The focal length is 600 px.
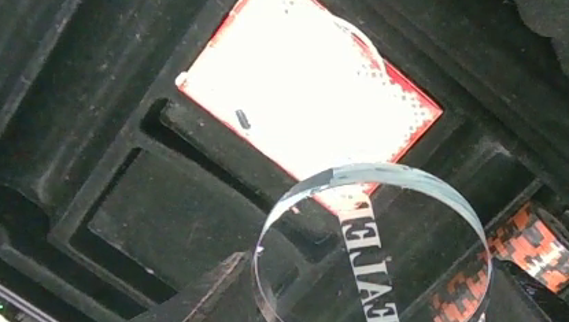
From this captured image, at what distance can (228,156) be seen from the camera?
0.286 metres

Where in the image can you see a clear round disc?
(372, 261)

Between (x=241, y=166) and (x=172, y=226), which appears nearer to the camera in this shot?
(x=241, y=166)

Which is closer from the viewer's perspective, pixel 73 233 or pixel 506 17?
pixel 506 17

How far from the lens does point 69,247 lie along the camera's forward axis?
30.7 cm

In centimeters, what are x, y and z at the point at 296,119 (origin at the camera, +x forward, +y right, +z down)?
(25.3, 0.6, -1.7)

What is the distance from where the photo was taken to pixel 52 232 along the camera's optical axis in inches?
12.02

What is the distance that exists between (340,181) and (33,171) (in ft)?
0.742

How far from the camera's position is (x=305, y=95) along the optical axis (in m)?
0.248

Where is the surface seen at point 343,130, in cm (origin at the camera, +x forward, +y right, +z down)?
(25.1, 2.6, -1.3)

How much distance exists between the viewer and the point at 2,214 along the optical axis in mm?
304

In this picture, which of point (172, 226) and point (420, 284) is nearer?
point (420, 284)

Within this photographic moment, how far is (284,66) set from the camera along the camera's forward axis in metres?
0.246

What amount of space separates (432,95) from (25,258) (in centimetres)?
20.2

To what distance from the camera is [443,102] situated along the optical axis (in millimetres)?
242

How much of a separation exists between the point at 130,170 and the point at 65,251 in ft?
0.171

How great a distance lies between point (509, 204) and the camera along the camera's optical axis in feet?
0.822

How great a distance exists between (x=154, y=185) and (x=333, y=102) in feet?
0.350
